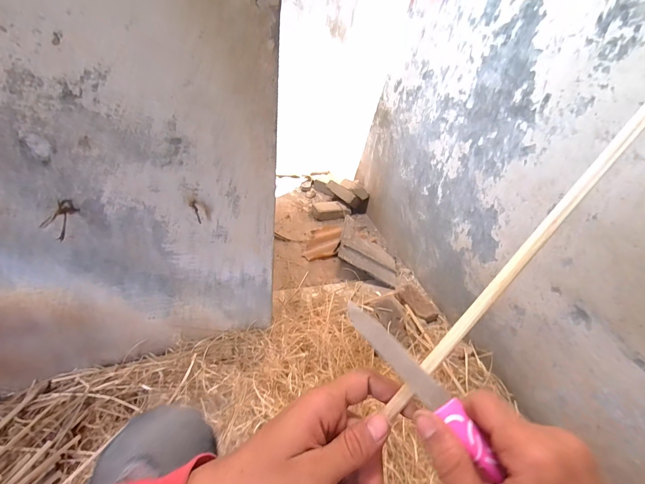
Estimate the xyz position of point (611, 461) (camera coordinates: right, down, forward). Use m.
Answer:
(0.671, 0.510, 0.732)

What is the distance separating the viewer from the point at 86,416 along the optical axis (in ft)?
2.70

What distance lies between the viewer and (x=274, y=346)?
1004mm

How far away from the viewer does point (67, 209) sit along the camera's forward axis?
0.63 meters

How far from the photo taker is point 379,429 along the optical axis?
210mm

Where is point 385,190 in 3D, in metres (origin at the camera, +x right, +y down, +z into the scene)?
(0.323, -0.265, 1.614)

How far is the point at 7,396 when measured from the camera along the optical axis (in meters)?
0.88

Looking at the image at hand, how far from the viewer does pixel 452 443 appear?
19.3 cm

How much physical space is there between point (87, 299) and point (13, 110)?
1.530 ft

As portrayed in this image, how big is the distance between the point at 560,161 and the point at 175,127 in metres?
0.92

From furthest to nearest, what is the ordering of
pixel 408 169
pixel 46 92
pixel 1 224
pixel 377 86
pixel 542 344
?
pixel 377 86, pixel 408 169, pixel 542 344, pixel 1 224, pixel 46 92

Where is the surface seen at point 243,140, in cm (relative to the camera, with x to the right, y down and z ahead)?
(-16.7, -21.4, 66.7)

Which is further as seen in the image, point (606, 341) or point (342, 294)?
point (342, 294)

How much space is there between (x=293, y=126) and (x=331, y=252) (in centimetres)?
92.3

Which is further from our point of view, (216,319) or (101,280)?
(216,319)

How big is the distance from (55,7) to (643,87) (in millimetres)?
1067

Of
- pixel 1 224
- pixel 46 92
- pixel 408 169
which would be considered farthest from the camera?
pixel 408 169

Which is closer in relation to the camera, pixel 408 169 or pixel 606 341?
pixel 606 341

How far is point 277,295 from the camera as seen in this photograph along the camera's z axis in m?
1.22

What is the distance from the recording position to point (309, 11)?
1.70 metres

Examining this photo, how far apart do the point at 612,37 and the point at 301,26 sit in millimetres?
1480

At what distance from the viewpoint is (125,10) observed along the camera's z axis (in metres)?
0.49

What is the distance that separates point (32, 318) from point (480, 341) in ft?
4.28
